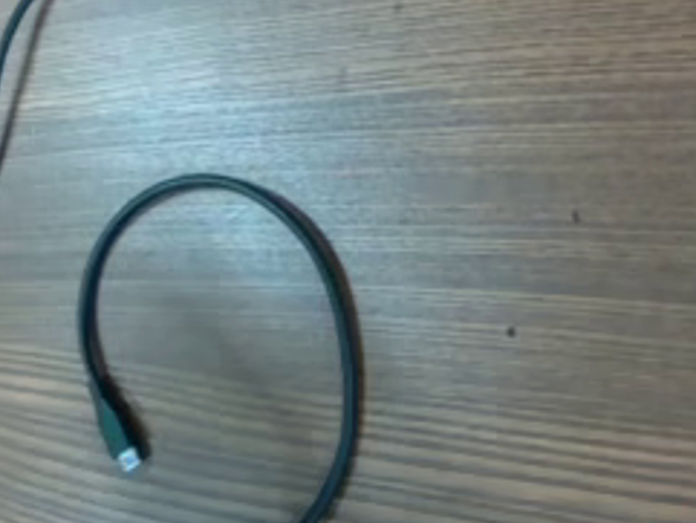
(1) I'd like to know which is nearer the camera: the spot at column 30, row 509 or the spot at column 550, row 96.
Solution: The spot at column 550, row 96
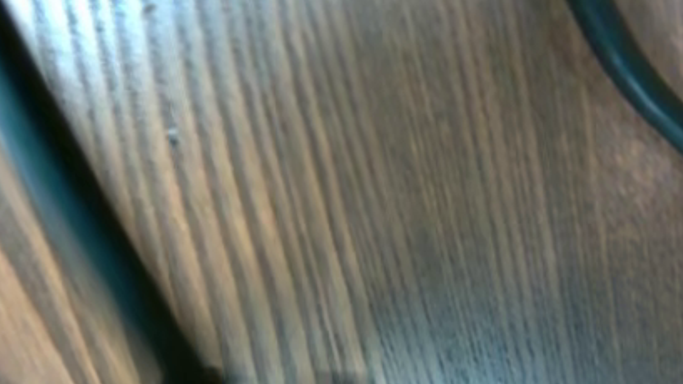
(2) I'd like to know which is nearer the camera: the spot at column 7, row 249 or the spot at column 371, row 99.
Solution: The spot at column 371, row 99
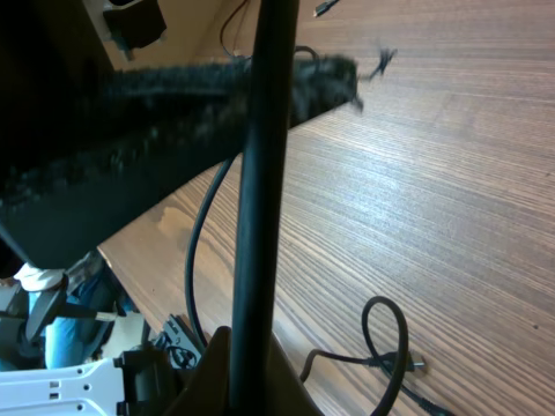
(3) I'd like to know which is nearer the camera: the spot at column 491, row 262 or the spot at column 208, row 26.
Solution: The spot at column 491, row 262
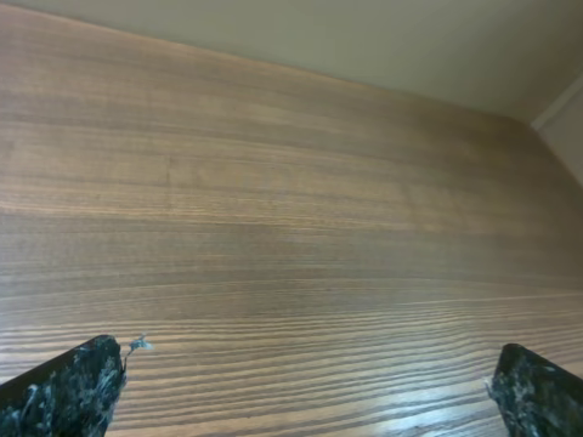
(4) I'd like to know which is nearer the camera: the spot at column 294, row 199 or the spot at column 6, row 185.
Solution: The spot at column 6, row 185
